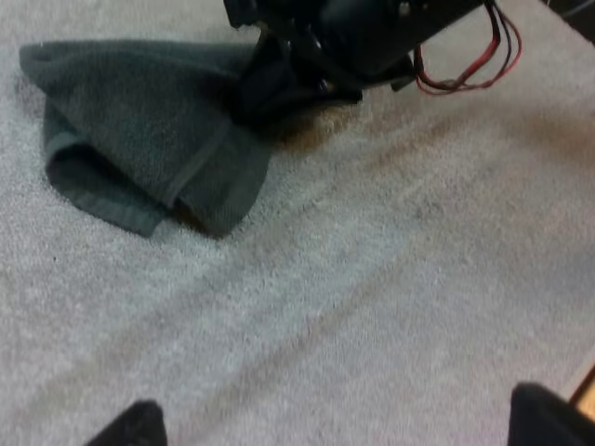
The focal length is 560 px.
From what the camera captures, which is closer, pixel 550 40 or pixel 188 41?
pixel 188 41

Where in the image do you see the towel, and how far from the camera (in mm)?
(140, 122), 340 mm

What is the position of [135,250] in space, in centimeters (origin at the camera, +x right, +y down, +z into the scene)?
(-10.2, 1.0, 33.2)

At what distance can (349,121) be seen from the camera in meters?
0.419

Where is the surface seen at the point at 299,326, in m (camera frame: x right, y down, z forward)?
(-0.006, 0.055, 0.334)

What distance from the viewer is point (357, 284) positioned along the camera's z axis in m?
0.356

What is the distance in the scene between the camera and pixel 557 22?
54.4 centimetres

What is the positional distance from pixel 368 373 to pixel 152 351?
123 mm

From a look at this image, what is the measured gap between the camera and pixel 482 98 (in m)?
0.467

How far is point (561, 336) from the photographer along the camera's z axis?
1.246ft

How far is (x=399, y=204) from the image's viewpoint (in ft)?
1.294

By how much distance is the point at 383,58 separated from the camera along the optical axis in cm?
31.3

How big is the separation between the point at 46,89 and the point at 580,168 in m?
0.394

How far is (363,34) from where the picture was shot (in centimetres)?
30.1

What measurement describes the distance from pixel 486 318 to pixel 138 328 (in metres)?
0.217

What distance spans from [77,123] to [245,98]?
0.331ft

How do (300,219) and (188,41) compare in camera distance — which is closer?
(300,219)

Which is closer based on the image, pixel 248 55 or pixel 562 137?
pixel 248 55
